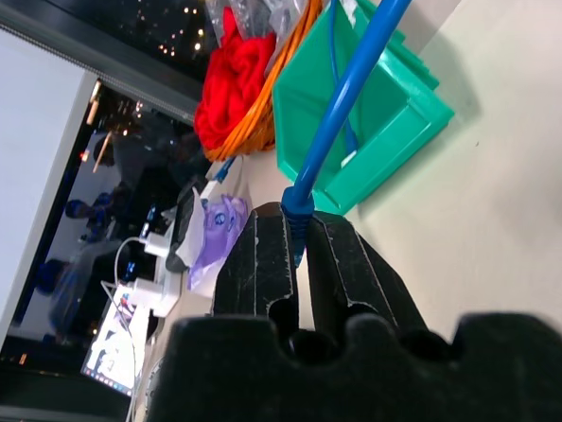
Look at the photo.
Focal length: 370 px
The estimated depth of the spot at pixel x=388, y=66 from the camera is 24.9 cm.
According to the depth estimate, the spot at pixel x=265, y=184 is 49.3 cm from the camera.
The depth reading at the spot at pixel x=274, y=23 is 38.5 cm.
